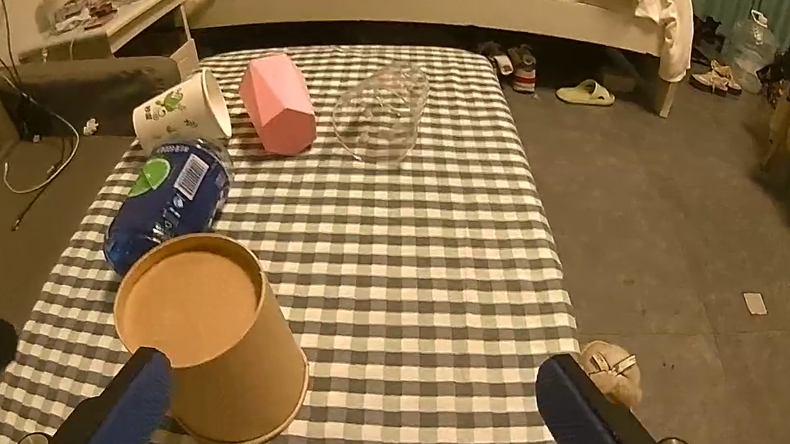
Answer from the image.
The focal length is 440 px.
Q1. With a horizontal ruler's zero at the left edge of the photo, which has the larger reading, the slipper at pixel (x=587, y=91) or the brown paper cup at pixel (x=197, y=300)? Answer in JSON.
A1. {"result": "the slipper"}

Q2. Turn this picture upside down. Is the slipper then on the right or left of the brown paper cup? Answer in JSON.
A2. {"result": "left"}

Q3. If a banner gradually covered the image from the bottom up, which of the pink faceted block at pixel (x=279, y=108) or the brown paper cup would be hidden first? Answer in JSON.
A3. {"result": "the brown paper cup"}

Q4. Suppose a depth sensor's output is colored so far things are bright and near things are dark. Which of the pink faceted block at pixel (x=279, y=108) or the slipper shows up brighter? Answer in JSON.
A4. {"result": "the slipper"}

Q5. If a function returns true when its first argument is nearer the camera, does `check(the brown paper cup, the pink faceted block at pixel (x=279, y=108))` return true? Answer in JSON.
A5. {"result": "yes"}

